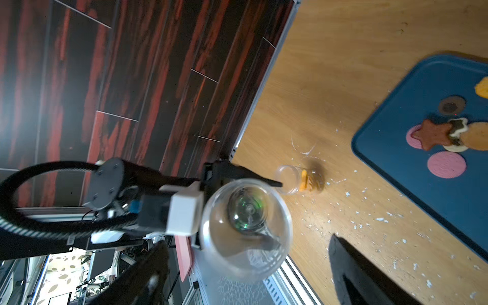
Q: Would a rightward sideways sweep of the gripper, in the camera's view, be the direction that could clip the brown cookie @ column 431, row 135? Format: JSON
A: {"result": "yes"}
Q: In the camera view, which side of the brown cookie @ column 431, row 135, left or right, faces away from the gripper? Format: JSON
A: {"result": "right"}
